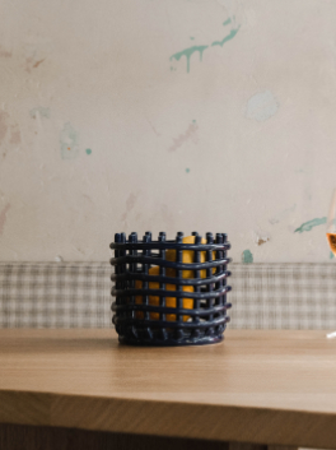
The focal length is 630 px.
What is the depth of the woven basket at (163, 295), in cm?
95.8
